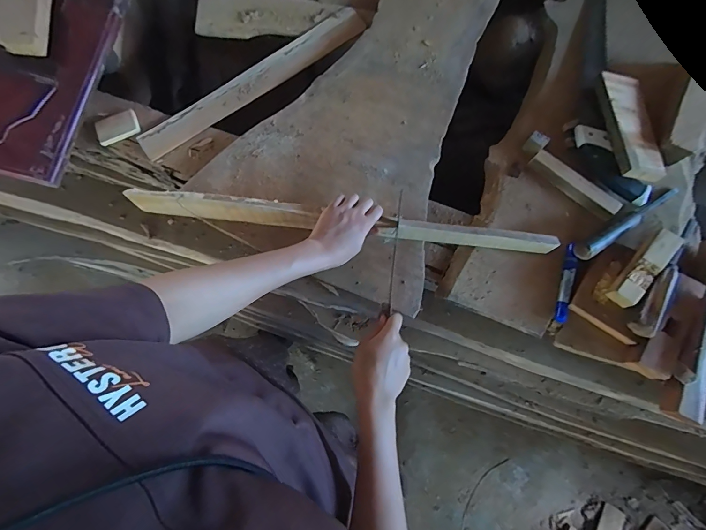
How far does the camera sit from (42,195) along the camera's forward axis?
32.51 inches

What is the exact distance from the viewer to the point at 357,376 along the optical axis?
0.481 meters

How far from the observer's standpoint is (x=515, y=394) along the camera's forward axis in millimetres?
895

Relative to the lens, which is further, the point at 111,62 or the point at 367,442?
the point at 111,62

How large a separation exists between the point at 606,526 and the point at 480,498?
1.439 feet

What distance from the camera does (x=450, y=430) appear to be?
1331mm

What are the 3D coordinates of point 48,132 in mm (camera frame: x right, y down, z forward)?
(-545, -236, 661)

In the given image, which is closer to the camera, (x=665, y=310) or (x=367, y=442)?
(x=367, y=442)

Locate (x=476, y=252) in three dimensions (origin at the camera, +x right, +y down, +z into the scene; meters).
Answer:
(0.210, -0.022, 0.625)

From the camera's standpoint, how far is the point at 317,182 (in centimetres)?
65.6

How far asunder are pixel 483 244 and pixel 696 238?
375 millimetres

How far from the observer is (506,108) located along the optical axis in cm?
86.1

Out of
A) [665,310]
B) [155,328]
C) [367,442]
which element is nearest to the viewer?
[155,328]

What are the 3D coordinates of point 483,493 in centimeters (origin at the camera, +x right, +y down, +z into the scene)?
(45.8, 80.4, 130.0)

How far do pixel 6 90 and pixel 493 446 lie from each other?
1.609 m

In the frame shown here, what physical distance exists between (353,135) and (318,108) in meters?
0.090

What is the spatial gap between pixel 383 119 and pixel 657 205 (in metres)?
0.500

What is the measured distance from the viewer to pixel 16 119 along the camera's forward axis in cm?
65.7

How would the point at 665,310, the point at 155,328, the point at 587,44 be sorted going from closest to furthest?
the point at 155,328 < the point at 665,310 < the point at 587,44

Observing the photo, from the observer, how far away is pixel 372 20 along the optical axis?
29.16 inches

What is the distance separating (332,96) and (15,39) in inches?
22.23

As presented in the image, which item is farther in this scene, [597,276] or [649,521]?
[649,521]

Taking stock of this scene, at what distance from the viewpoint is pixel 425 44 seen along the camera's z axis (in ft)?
2.340
